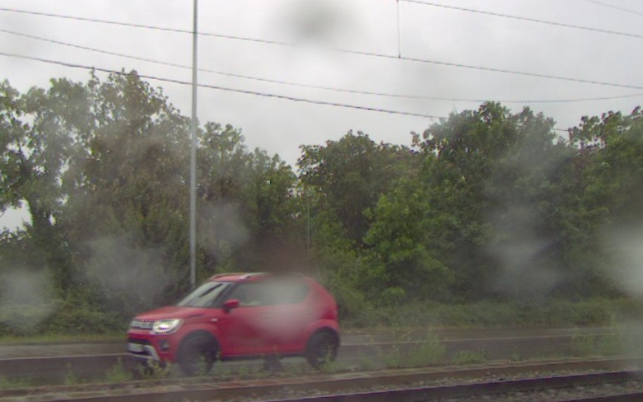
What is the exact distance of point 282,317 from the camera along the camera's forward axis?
43.6 ft

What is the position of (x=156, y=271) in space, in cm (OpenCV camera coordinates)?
(-371, 151, 1783)

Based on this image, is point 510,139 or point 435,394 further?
point 510,139

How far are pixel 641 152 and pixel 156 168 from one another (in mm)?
24884

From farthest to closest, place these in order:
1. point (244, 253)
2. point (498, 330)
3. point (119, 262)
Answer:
point (244, 253) > point (498, 330) > point (119, 262)

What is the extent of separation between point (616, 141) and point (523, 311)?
67.3 ft

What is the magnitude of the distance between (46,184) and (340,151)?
29508mm

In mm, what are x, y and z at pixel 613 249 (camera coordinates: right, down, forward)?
(13313, 2234, 39986)

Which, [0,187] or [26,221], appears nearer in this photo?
[0,187]

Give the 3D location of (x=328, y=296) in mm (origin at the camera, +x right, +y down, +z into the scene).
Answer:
(84, 1574, 14016)

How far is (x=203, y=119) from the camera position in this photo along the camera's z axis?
58.9m

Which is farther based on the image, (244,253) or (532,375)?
(244,253)

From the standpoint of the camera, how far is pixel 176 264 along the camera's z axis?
59.7 feet

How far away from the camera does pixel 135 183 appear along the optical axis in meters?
29.1

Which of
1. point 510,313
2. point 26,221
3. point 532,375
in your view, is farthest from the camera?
point 26,221

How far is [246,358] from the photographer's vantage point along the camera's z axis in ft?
36.4

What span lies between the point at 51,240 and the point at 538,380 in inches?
1459

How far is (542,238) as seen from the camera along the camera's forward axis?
85.9 ft

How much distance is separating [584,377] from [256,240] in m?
44.7

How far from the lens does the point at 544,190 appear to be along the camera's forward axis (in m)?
27.5

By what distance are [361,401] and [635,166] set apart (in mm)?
35337

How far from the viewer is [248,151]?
52.4 m

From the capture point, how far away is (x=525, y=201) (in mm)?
25216
